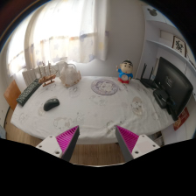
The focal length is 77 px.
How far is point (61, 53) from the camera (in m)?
0.74
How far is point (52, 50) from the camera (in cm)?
61.9
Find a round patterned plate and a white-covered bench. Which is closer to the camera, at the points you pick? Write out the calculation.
Round patterned plate: pixel (104, 87), depth ≈ 63.0 cm
White-covered bench: pixel (96, 109), depth ≈ 46.1 cm
Compare the depths: 46.1 < 63.0
Closer: white-covered bench
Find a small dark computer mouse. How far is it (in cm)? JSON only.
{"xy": [52, 104], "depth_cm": 42.6}
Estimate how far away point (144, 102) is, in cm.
54.2
